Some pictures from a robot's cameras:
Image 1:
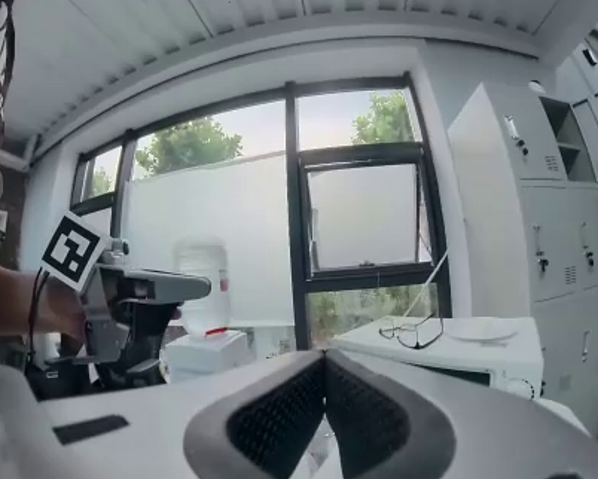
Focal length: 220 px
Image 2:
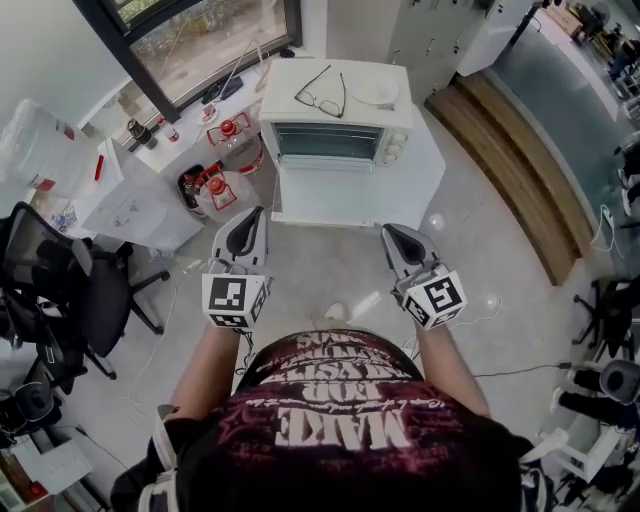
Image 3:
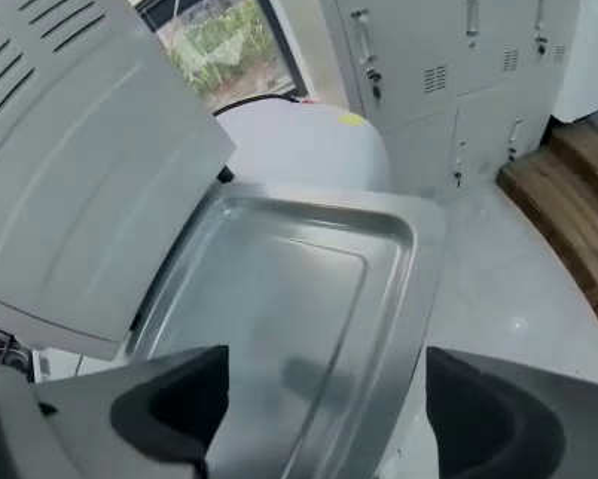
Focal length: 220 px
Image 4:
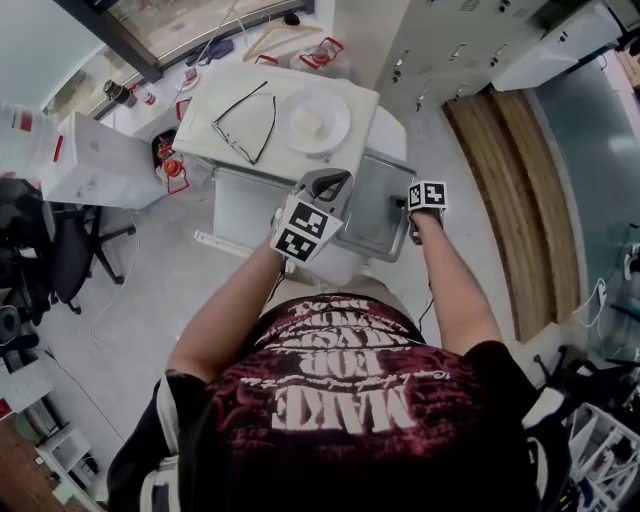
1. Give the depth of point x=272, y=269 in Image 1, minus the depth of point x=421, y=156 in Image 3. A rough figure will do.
854 mm
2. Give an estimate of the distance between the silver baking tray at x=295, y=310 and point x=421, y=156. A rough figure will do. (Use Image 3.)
about 675 mm
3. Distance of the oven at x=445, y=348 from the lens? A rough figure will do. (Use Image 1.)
about 323 mm
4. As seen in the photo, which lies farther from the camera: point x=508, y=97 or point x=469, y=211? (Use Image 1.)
point x=469, y=211
